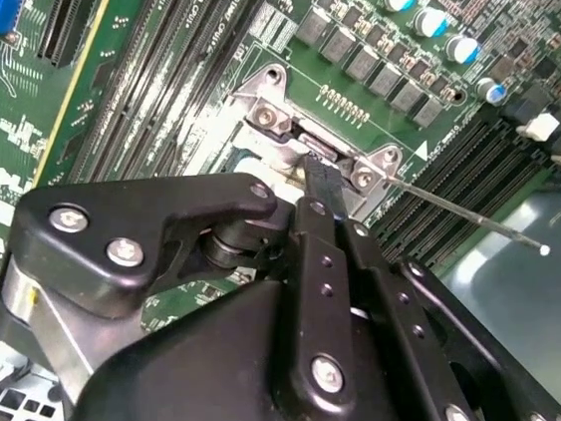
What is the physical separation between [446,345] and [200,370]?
7.0 centimetres

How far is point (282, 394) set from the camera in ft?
0.20

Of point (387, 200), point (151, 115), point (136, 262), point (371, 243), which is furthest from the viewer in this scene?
point (387, 200)

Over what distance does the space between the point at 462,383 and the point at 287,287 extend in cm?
5.2

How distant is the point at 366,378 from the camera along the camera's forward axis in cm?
7.5

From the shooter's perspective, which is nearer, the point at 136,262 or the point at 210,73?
the point at 136,262

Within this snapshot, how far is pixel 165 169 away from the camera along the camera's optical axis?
0.16 metres

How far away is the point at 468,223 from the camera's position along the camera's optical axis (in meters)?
0.17

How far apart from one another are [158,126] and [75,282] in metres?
0.10

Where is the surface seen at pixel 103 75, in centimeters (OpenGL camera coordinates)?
(-5.8, 4.4, -12.9)

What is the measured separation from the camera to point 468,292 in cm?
17.7

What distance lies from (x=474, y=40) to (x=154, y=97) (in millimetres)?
112

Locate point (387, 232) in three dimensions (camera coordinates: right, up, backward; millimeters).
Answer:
(47, -10, -176)

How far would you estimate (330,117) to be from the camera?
0.15 m

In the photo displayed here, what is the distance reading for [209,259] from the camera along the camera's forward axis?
0.11 m

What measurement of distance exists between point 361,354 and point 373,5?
4.35 inches

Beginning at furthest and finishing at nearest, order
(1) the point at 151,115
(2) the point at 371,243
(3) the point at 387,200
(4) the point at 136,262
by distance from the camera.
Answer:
(3) the point at 387,200 → (1) the point at 151,115 → (2) the point at 371,243 → (4) the point at 136,262

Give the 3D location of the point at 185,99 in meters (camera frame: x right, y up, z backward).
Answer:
(-0.035, 0.041, -0.145)

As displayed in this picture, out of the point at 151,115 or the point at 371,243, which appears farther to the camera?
the point at 151,115

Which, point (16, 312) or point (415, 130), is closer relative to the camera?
point (16, 312)

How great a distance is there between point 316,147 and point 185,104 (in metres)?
0.05

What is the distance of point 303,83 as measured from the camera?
14.4 centimetres

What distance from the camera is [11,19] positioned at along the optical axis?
131mm
